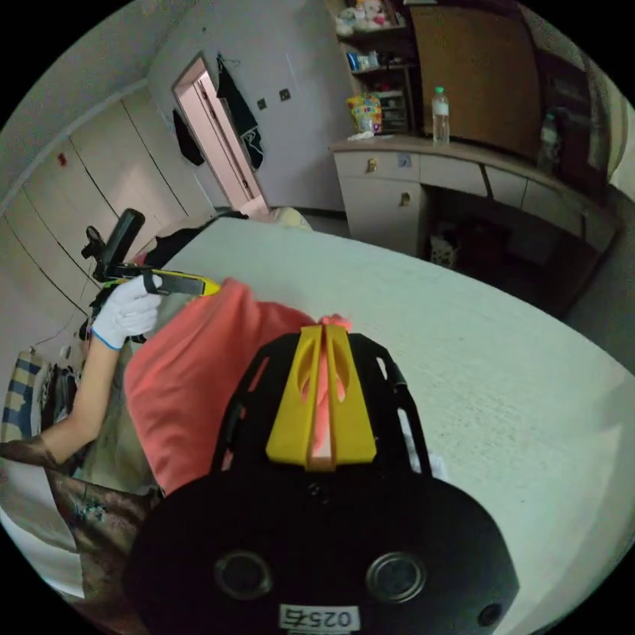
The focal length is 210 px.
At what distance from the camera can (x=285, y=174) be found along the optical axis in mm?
1891

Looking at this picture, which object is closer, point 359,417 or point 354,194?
point 359,417

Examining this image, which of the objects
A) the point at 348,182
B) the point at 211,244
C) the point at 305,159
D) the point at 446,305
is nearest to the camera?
the point at 446,305

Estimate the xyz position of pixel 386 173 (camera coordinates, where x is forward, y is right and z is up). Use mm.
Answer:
(844, 317, 676)

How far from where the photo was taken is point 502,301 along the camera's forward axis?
0.751ft

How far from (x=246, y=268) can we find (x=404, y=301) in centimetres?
30.9

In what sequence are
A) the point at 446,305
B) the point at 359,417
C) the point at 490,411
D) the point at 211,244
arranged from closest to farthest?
1. the point at 359,417
2. the point at 490,411
3. the point at 446,305
4. the point at 211,244

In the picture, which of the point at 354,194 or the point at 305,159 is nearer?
the point at 354,194

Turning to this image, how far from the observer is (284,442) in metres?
0.060

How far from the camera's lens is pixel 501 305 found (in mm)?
227

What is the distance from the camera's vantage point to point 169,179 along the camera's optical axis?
2431 mm

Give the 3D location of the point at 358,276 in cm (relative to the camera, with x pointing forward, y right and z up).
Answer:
(32.1, 6.2, 6.3)

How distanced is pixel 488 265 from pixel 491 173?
2.347 feet

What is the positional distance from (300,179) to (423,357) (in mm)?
2162

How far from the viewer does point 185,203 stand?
9.302 feet

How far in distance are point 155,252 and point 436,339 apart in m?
1.361

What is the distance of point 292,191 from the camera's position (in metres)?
2.033

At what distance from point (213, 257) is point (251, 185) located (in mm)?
3120

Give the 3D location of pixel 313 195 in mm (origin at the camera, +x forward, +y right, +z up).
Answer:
(1925, -50, 1207)

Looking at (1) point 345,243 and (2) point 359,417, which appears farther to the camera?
(1) point 345,243

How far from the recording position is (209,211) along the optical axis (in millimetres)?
3225

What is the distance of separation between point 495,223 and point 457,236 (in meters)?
0.319

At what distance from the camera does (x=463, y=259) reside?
1.147 meters
